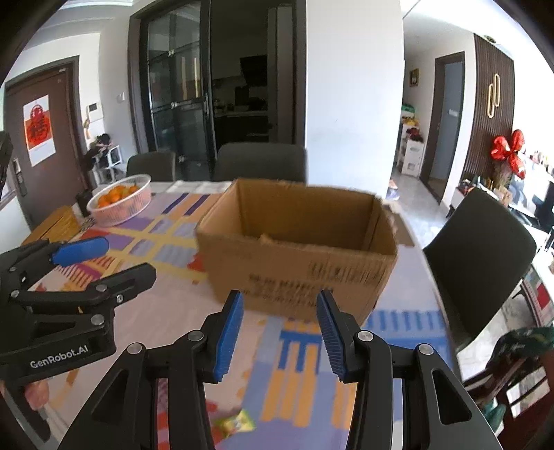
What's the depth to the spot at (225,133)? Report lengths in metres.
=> 3.269 m or so.
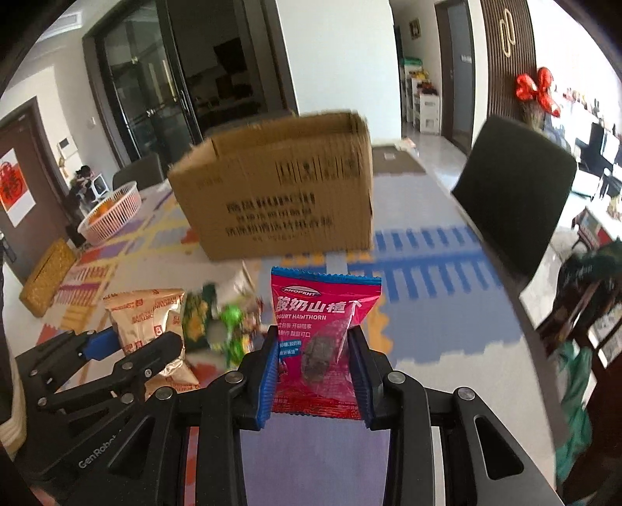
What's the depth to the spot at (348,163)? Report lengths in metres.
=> 0.215 m or so.
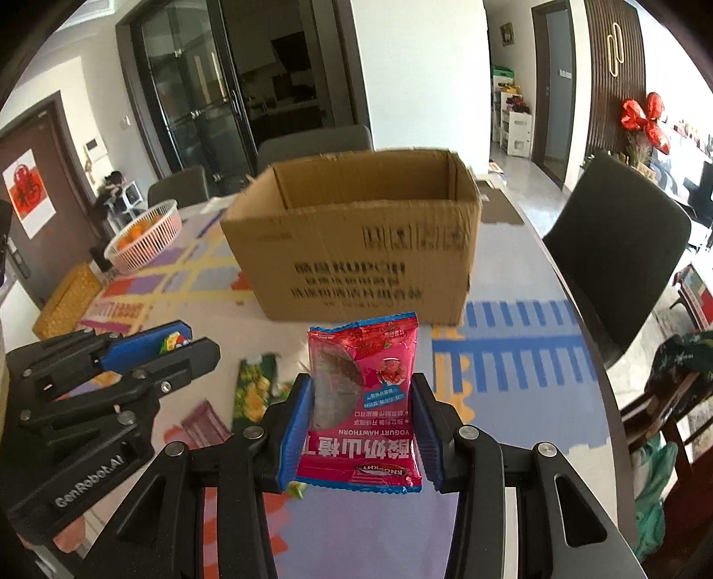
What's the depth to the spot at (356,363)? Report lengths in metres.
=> 0.117 m or so.
